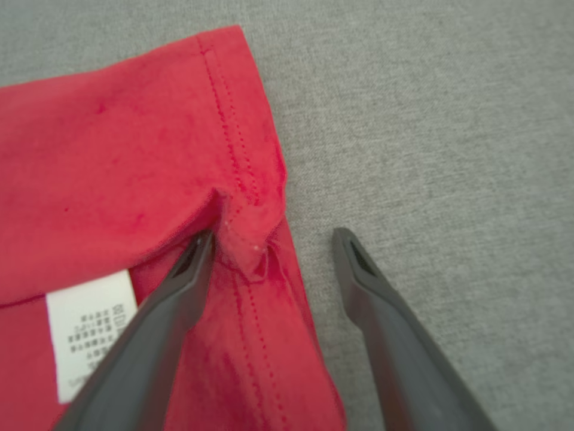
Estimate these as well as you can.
Input: how far past the point at [372, 218] is the point at [294, 63], depth-wise
In cm, please.
Output: Estimated 2.6 centimetres.
Input: The point at [453, 74] is how far from the camera? In cm, please.
Output: It's roughly 12.4 centimetres from the lens.
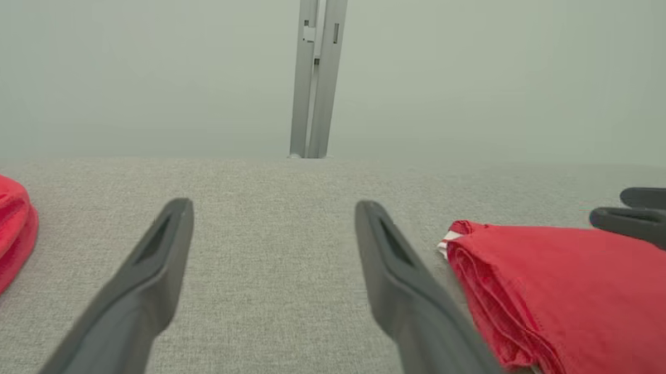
Input: how far past the point at [311, 163] is the point at [444, 68], depth-wise
In cm, please.
Output: Estimated 33.4 centimetres.
Input: The point at [125, 283] is how far from the camera? In cm, please.
Output: It's roughly 7.1 centimetres from the lens.
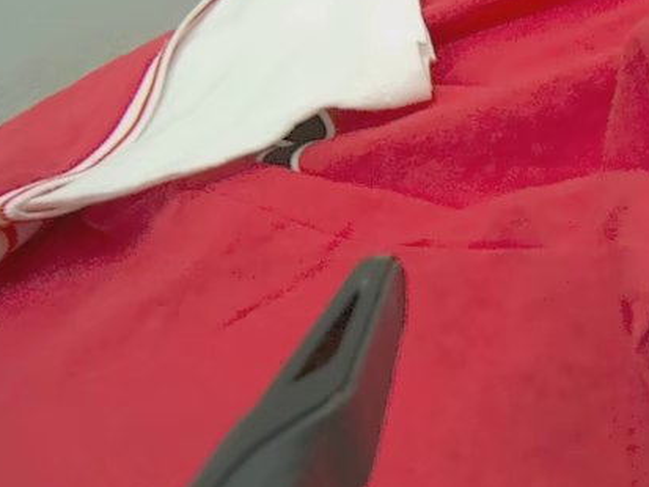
Input: how far past the point at [533, 421] is the point at [242, 250], depth-wise
In cm, please.
Output: Estimated 8.2 centimetres.
Input: The point at [338, 443] is how far from the camera? In cm, please.
Output: It's roughly 8.7 centimetres from the lens.
